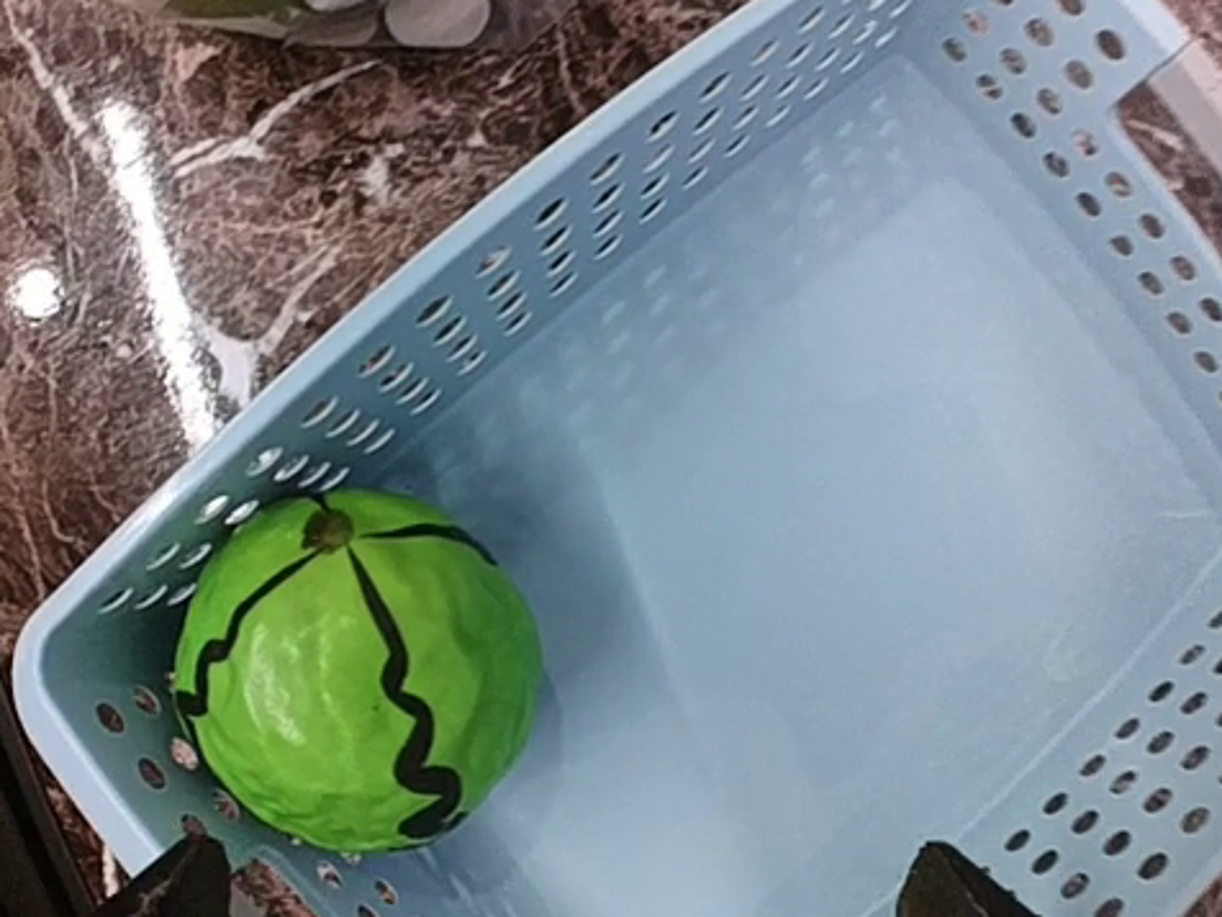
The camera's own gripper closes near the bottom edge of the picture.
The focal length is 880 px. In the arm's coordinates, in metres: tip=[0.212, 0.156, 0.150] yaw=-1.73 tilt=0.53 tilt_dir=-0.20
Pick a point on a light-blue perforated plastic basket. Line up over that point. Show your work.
Light-blue perforated plastic basket: at (922, 504)
Going straight down, the gripper lands at: (558, 690)
Offset right in the image ≈ 0.102 m
Offset up in the image ≈ 0.049 m
Image right, in the arm's axes = (cos(yaw), sin(yaw)) = (cos(-1.73), sin(-1.73)) = (-0.159, -0.987)
Image up, in the arm's axes = (-sin(yaw), cos(yaw)) = (0.987, -0.159)
Move = offset right × image right + offset up × image up = 0.102 × (-0.159, -0.987) + 0.049 × (0.987, -0.159) = (0.032, -0.108) m
Goal = tip + move = (0.212, 0.156) + (0.032, -0.108) = (0.244, 0.048) m
Distance to move = √(0.032² + (-0.108)²) = 0.113 m
Lined up before the move (within 0.02 m)? 0.113 ≥ 0.02, so no
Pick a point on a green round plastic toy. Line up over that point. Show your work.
Green round plastic toy: at (358, 676)
Going straight down, the gripper lands at: (558, 690)
Offset right in the image ≈ -0.036 m
Offset up in the image ≈ 0.016 m
Image right, in the arm's axes = (cos(yaw), sin(yaw)) = (cos(-1.73), sin(-1.73)) = (-0.159, -0.987)
Image up, in the arm's axes = (-sin(yaw), cos(yaw)) = (0.987, -0.159)
Move = offset right × image right + offset up × image up = -0.036 × (-0.159, -0.987) + 0.016 × (0.987, -0.159) = (0.022, 0.033) m
Goal = tip + move = (0.212, 0.156) + (0.022, 0.033) = (0.234, 0.189) m
Distance to move = √(0.022² + 0.033²) = 0.040 m
Lined up before the move (within 0.02 m)? 0.040 ≥ 0.02, so no
